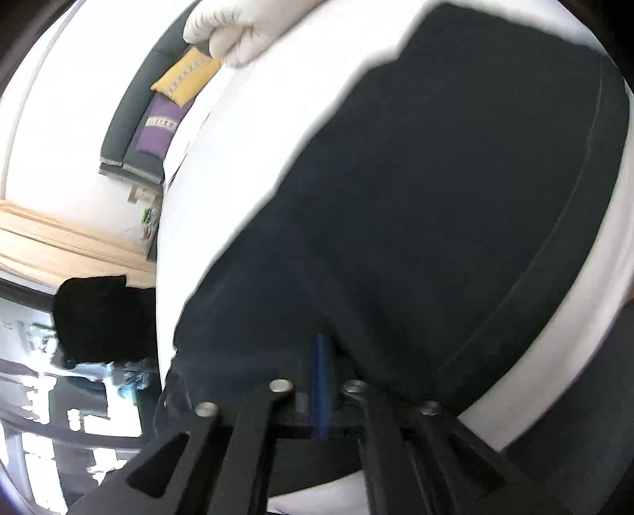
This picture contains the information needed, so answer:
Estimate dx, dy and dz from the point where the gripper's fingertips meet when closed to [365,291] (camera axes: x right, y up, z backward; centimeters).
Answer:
(2.8, 2.6, -1.6)

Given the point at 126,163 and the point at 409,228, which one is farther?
the point at 126,163

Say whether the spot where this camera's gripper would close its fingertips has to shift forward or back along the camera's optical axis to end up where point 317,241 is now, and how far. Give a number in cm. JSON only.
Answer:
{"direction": "forward", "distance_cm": 4.9}

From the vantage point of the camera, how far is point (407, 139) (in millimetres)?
139

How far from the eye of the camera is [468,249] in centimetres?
10.9

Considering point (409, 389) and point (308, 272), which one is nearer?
point (409, 389)

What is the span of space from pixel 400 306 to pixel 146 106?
1.99 m

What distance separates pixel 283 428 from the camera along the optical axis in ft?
0.23

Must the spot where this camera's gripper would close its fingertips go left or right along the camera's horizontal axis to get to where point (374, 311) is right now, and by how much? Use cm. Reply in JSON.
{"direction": "right", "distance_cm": 3.1}

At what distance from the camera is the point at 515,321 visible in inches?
3.34

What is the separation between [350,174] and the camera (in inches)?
6.60

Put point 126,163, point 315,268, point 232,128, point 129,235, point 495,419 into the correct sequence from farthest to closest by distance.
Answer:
1. point 129,235
2. point 126,163
3. point 232,128
4. point 315,268
5. point 495,419

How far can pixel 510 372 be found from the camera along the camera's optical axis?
8.5 centimetres

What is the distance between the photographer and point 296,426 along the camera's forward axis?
7.0cm

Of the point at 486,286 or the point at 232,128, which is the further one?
the point at 232,128

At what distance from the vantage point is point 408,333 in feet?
0.40

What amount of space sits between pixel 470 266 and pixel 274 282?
0.15m

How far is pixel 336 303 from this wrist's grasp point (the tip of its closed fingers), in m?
0.04

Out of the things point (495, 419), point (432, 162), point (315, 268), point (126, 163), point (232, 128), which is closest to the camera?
point (495, 419)

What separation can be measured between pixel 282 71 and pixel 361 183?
520 millimetres

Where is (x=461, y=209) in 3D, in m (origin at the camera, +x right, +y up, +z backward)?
(0.078, 0.036, -0.114)

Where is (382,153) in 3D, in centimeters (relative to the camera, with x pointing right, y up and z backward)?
(4.5, 8.5, -15.2)

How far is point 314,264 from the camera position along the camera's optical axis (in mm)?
177

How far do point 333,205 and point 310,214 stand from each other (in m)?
0.02

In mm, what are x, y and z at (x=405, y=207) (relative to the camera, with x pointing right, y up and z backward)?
(53, 41, -138)

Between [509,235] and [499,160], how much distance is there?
0.141 ft

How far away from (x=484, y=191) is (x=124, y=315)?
162.8 centimetres
